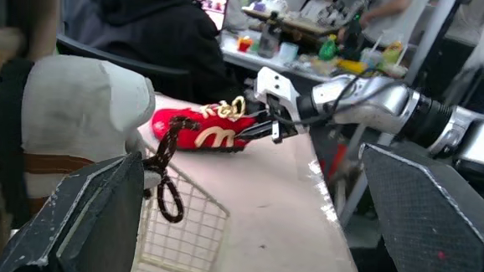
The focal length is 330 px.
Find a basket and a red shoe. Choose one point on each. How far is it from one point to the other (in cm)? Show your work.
Basket: at (178, 257), depth ~ 35.1 cm
Red shoe: at (223, 121), depth ~ 50.4 cm
Gap in the image plane ~ 16.0 cm
Depth gap = 50.4 - 35.1 = 15.3 cm
Distance = sqrt(gap in the image plane**2 + depth gap**2) = sqrt(16.0**2 + 15.3**2) = 22.1 cm
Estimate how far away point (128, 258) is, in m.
0.085
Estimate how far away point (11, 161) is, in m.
0.143
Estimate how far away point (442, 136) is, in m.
0.401
